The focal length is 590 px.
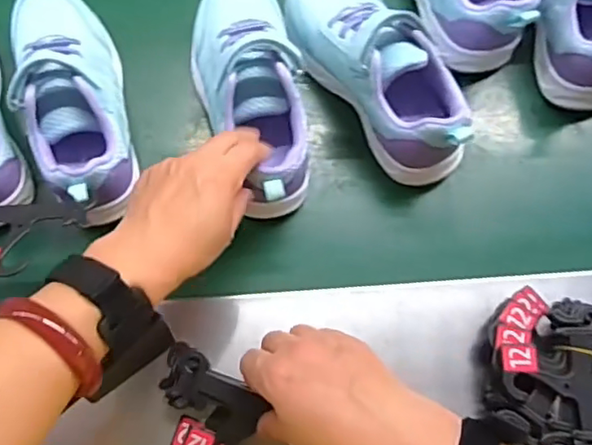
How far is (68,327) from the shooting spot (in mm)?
303

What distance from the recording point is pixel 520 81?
0.56 m

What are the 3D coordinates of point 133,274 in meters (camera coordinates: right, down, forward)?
(-0.095, 0.031, 0.333)

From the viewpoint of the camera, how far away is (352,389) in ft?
1.07

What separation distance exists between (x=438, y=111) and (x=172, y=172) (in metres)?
0.23

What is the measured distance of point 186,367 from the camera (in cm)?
40.6

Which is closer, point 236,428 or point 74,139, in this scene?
point 236,428

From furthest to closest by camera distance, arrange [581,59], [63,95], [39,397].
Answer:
[581,59] → [63,95] → [39,397]

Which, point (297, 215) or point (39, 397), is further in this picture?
point (297, 215)

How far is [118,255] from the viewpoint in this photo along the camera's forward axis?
34.1 centimetres

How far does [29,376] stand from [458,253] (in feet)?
1.18

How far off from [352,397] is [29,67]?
1.071 ft

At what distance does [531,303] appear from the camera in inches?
17.63

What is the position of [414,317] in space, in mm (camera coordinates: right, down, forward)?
(86, 73, 453)

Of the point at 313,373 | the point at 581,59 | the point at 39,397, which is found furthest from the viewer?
the point at 581,59

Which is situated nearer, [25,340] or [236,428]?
[25,340]

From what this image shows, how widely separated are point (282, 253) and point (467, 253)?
0.16m

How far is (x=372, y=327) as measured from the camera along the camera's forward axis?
455 mm

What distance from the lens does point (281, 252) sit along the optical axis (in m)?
0.49

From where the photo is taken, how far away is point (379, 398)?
0.32 m

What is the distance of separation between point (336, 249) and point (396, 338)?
0.294 feet

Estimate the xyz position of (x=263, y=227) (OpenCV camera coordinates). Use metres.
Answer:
(-0.030, 0.006, 0.494)

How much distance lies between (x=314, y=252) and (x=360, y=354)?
150 millimetres
